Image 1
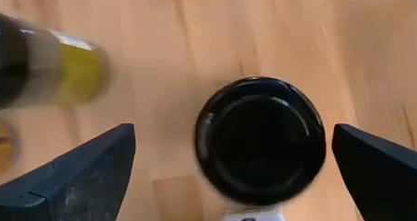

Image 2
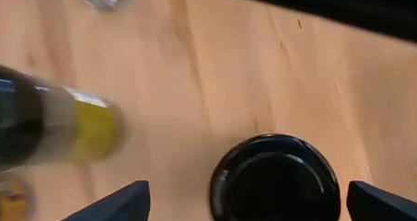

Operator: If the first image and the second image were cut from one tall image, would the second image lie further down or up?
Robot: up
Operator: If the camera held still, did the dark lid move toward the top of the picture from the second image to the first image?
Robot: yes
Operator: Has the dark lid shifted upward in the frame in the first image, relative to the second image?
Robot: yes
